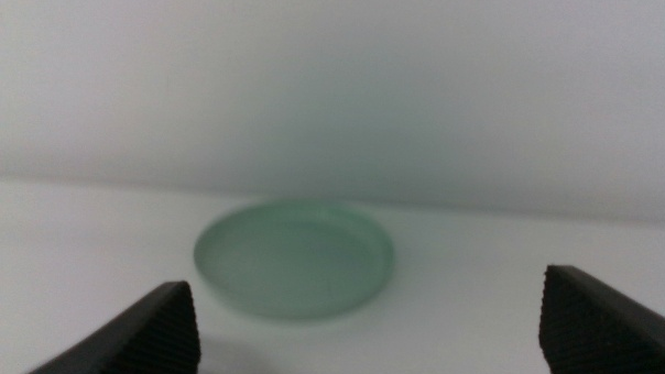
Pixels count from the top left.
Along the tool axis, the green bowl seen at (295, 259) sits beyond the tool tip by 33.2 centimetres.
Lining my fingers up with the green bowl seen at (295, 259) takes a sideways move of 6.1 centimetres to the left.
